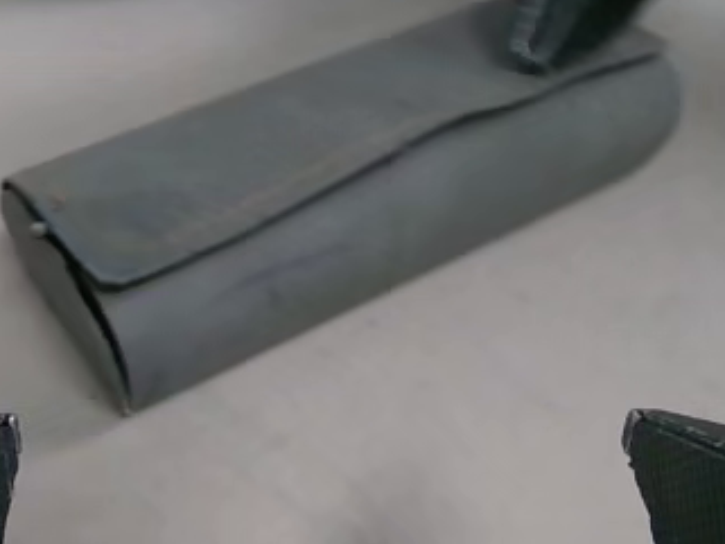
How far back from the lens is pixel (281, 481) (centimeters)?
About 16.6 cm
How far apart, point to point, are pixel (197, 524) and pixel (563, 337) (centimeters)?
About 9.0 cm
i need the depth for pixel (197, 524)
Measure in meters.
About 0.157 m
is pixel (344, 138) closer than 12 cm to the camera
Nope
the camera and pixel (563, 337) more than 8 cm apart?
Yep
